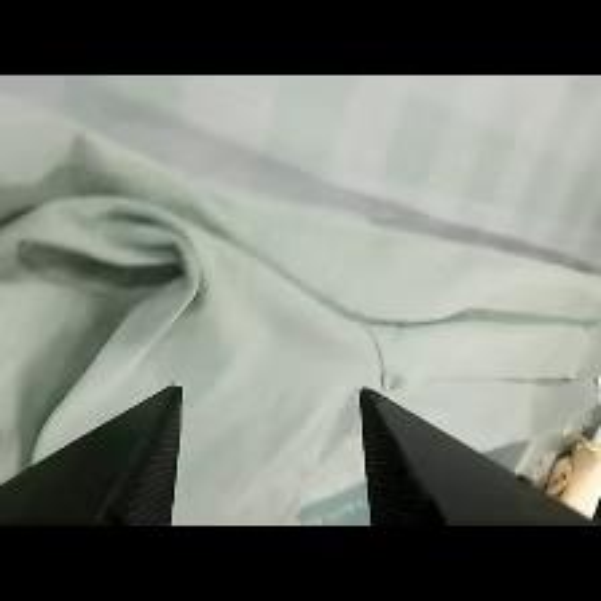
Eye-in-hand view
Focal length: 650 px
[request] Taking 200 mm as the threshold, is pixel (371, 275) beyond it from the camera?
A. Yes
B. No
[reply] A. Yes
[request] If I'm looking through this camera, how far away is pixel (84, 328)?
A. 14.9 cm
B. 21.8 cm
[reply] B. 21.8 cm
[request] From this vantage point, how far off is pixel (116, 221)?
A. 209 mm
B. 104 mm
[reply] A. 209 mm
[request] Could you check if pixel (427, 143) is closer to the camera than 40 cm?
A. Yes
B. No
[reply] A. Yes
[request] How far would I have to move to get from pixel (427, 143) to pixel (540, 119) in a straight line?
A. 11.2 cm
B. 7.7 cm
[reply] A. 11.2 cm
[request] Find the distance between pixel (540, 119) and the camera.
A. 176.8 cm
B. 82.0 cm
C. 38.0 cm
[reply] C. 38.0 cm
